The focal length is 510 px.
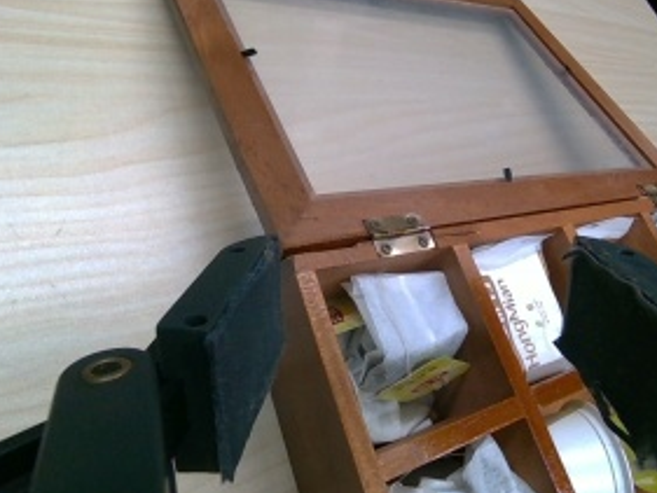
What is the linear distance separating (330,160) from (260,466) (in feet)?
0.453

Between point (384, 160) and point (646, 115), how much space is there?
0.285 m

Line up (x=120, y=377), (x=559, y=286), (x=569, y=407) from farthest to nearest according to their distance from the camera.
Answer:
(x=559, y=286) → (x=569, y=407) → (x=120, y=377)

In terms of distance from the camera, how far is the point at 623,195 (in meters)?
0.242

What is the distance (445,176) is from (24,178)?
18.9 centimetres

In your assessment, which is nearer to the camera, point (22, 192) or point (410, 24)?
point (22, 192)

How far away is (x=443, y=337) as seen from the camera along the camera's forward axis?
0.168 metres

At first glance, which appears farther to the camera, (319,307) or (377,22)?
(377,22)

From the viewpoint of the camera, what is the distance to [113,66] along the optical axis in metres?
0.223

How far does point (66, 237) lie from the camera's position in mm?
185

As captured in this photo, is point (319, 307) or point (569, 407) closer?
point (319, 307)

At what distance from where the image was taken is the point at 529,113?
32.9cm

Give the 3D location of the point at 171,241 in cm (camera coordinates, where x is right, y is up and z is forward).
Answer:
(-5.8, 0.2, 19.8)

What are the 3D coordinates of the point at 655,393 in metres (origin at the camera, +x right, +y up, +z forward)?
(0.049, -0.022, 0.071)

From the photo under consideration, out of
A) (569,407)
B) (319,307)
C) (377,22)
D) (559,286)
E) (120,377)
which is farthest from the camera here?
(377,22)

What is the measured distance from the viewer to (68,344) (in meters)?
0.170

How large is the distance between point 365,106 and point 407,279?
0.127 meters

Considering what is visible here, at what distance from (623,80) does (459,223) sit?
13.01 inches

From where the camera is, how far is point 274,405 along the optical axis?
18.3 cm

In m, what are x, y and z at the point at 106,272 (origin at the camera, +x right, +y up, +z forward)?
(-0.076, -0.009, 0.184)

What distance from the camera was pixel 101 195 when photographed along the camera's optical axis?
7.71 inches

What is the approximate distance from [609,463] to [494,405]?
50mm

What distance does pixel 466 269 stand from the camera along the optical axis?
17.9 centimetres
